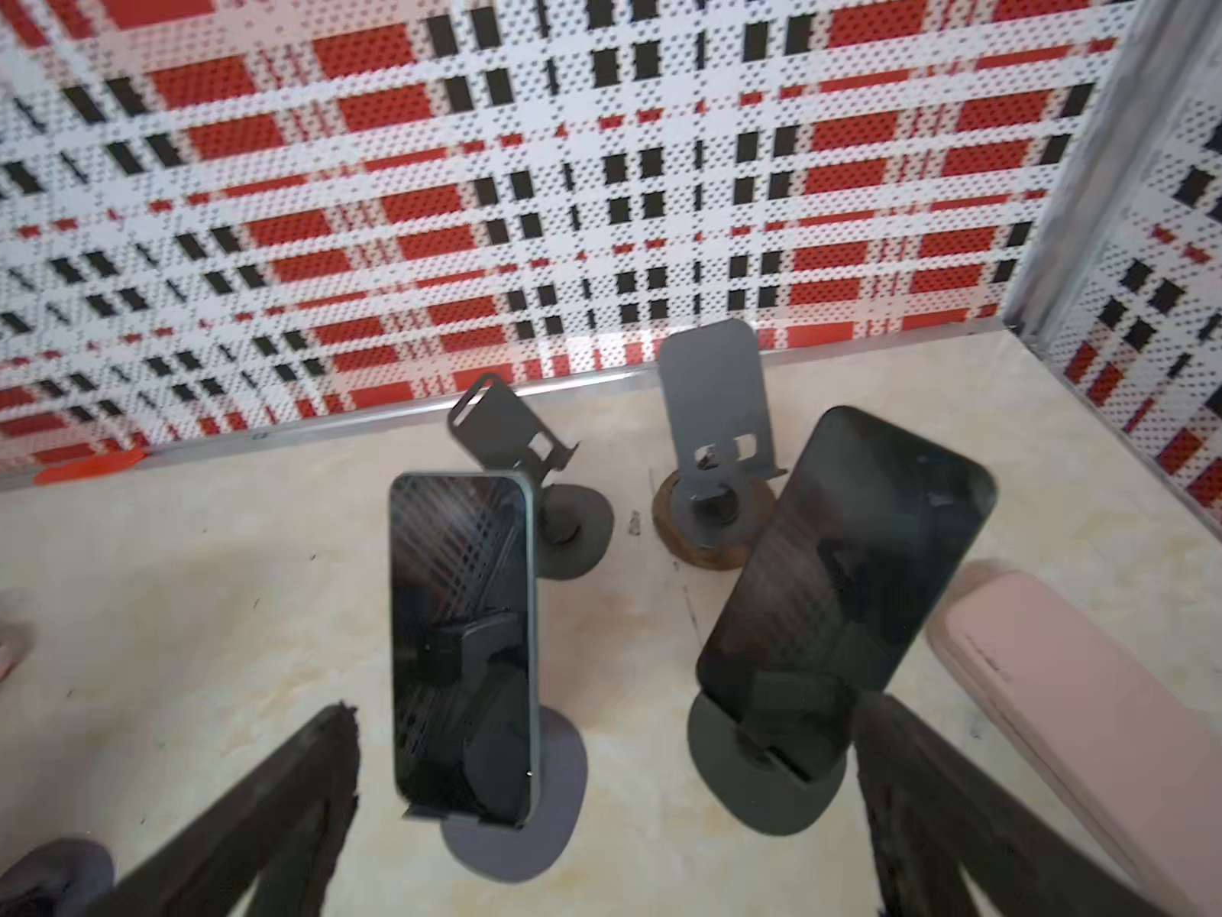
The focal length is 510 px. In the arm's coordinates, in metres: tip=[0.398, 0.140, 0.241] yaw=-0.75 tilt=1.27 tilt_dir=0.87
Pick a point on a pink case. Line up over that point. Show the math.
Pink case: at (1090, 685)
Where the gripper would land: (677, 910)
Gap right in the picture ≈ 0.221 m
Gap up in the picture ≈ 0.074 m
Picture right, in the arm's axes = (cos(yaw), sin(yaw)) = (cos(-0.75), sin(-0.75)) = (0.732, -0.682)
Picture up, in the arm's axes = (-sin(yaw), cos(yaw)) = (0.682, 0.732)
Move = gap right · picture right + gap up · picture up = 0.221 · (0.732, -0.682) + 0.074 · (0.682, 0.732) = (0.212, -0.097) m
Target = tip + move = (0.398, 0.140) + (0.212, -0.097) = (0.610, 0.043) m
Length of the move = √(0.212² + (-0.097)²) = 0.233 m
Lined up before the move (within 0.02 m)? 0.233 ≥ 0.02, so no
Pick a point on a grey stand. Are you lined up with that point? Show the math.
Grey stand: at (499, 431)
Where the gripper would land: (677, 910)
Gap right in the picture ≈ -0.088 m
Gap up in the picture ≈ 0.222 m
Picture right, in the arm's axes = (cos(yaw), sin(yaw)) = (cos(-0.75), sin(-0.75)) = (0.732, -0.682)
Picture up, in the arm's axes = (-sin(yaw), cos(yaw)) = (0.682, 0.732)
Move = gap right · picture right + gap up · picture up = -0.088 · (0.732, -0.682) + 0.222 · (0.682, 0.732) = (0.087, 0.223) m
Target = tip + move = (0.398, 0.140) + (0.087, 0.223) = (0.485, 0.363) m
Length of the move = √(0.087² + 0.223²) = 0.239 m
Lined up (within 0.02 m)? 0.239 ≥ 0.02, so no
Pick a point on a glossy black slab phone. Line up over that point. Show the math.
Glossy black slab phone: at (886, 504)
Where the gripper would land: (677, 910)
Gap right in the picture ≈ 0.106 m
Gap up in the picture ≈ 0.104 m
Picture right, in the arm's axes = (cos(yaw), sin(yaw)) = (cos(-0.75), sin(-0.75)) = (0.732, -0.682)
Picture up, in the arm's axes = (-sin(yaw), cos(yaw)) = (0.682, 0.732)
Move = gap right · picture right + gap up · picture up = 0.106 · (0.732, -0.682) + 0.104 · (0.682, 0.732) = (0.149, 0.004) m
Target = tip + move = (0.398, 0.140) + (0.149, 0.004) = (0.547, 0.144) m
Length of the move = √(0.149² + 0.004²) = 0.149 m
Lined up before the move (within 0.02 m)? 0.149 ≥ 0.02, so no
